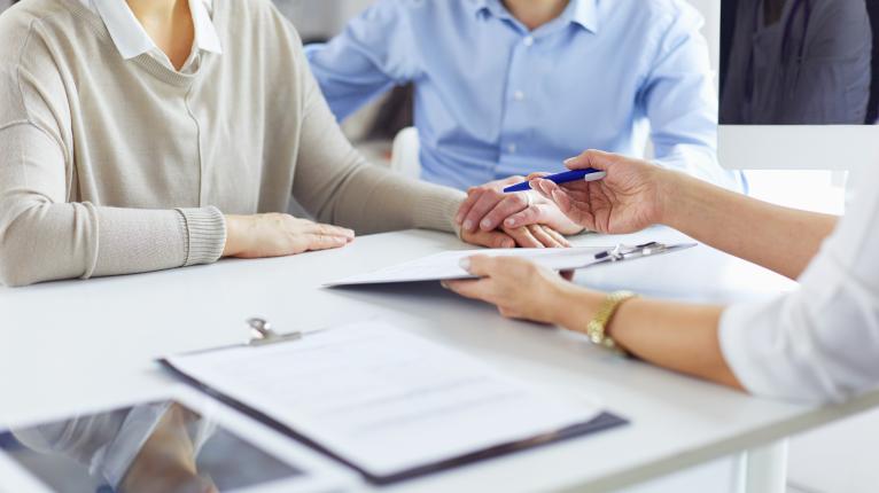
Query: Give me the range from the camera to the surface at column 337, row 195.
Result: 2.27 meters
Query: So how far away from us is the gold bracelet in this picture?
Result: 1.39 meters
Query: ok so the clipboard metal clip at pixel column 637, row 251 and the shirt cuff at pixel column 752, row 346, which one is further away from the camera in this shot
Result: the clipboard metal clip
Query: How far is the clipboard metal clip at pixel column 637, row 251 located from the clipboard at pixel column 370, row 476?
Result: 0.67 meters
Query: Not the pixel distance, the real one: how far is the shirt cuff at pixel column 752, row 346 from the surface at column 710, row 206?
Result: 0.43 meters
